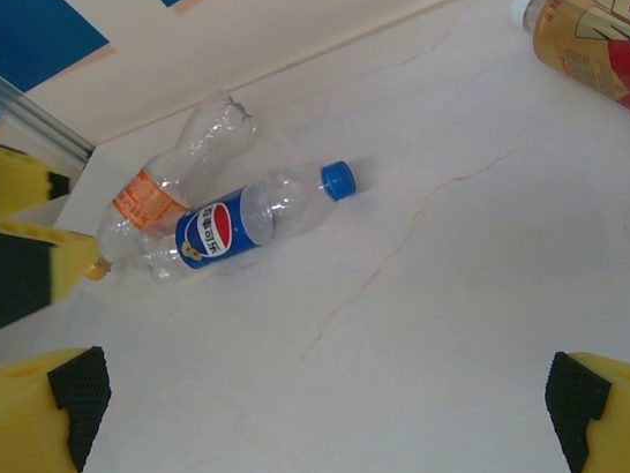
Query: How far forward must the end effector still travel before its fingertips draw even with the red-gold label at pixel (623, 38)?
Result: The red-gold label at pixel (623, 38) is 8.5 inches ahead.
Query: The red-gold label at pixel (623, 38) sideways from the fingers: how far?
Result: From here, 6.9 inches to the right.
Query: What up/down adjustment of the end effector, in its own frame, centers it on the red-gold label at pixel (623, 38)?
Result: Looks like 1.7 inches up.
